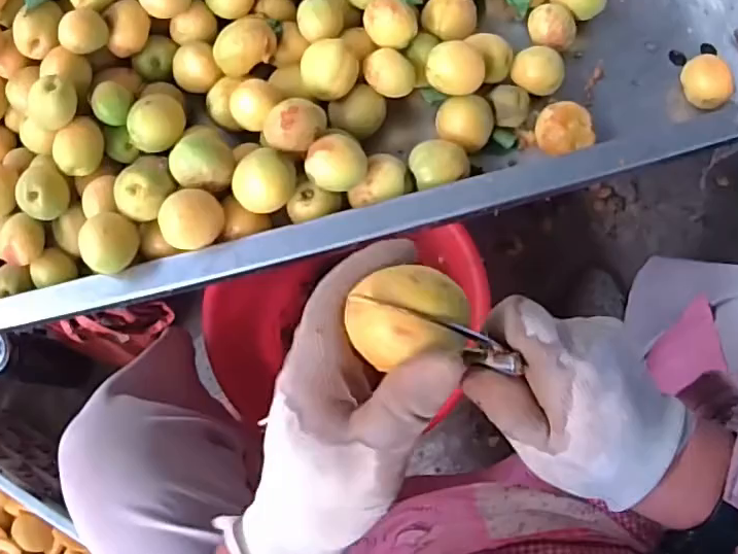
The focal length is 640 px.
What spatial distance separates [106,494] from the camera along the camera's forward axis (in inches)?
16.10

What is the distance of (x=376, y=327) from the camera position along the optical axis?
9.96 inches

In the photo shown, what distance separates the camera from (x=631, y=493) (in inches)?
10.78

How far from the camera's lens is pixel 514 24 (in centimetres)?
55.7

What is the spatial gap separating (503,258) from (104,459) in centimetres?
65.0

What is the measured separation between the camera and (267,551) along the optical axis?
25.4 centimetres

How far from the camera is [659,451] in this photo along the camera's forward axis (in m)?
0.272

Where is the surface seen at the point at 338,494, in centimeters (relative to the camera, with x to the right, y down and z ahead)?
(-1.1, 8.9, 24.7)

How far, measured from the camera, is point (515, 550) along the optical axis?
373 millimetres

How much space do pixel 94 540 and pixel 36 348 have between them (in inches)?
16.16

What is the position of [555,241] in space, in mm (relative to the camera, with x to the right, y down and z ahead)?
(274, -48, 903)

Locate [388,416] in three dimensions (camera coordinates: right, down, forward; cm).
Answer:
(0.8, 5.5, 24.6)

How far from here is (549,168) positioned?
46.7cm

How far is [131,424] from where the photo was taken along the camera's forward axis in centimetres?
43.4
